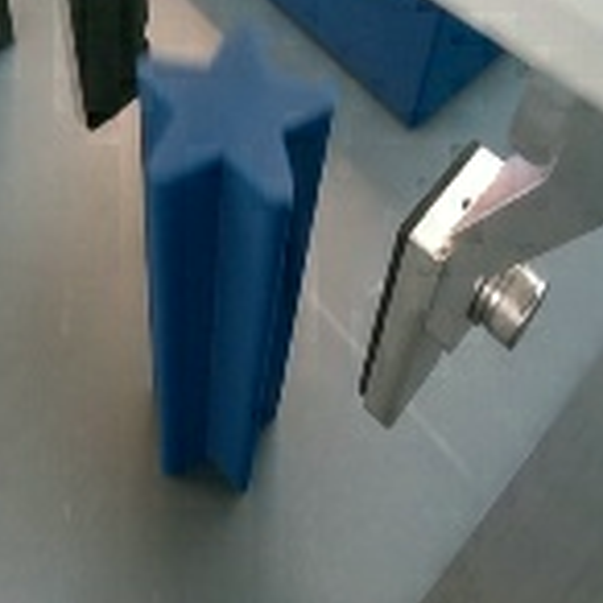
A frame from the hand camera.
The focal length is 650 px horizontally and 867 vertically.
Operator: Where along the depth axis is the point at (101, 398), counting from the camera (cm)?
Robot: 21.1
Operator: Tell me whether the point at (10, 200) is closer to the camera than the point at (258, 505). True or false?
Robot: False
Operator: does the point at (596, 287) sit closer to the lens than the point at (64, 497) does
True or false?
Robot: False
